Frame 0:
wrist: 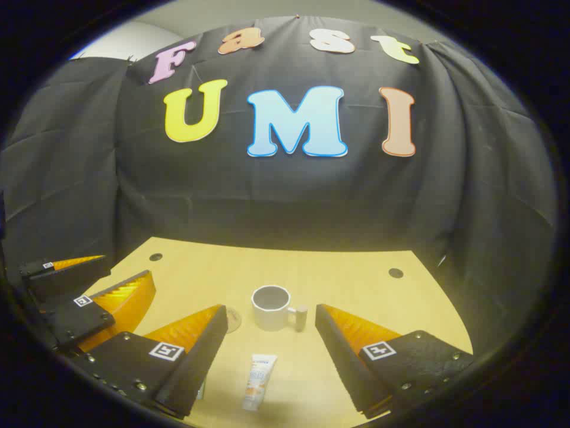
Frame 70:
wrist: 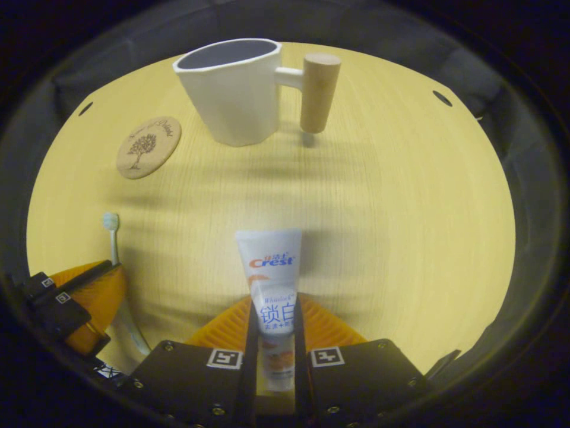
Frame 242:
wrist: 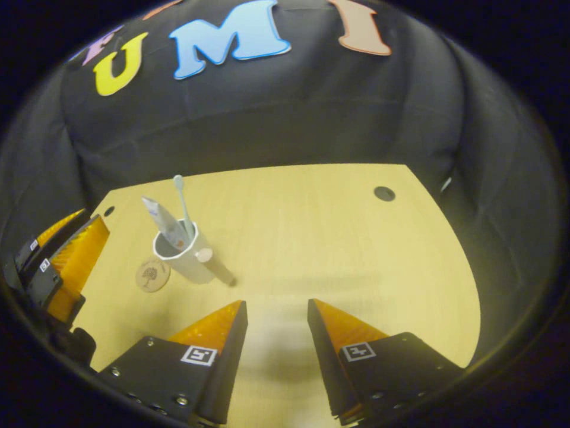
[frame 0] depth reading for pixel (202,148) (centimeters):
63.1
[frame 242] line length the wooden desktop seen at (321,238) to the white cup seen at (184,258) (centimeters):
23.8
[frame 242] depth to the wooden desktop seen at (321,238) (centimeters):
34.8
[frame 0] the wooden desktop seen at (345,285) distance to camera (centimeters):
50.0
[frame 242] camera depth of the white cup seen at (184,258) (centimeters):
22.6
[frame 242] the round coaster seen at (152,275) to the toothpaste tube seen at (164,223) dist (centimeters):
17.5
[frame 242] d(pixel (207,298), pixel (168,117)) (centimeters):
57.5
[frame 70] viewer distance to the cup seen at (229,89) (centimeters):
9.6
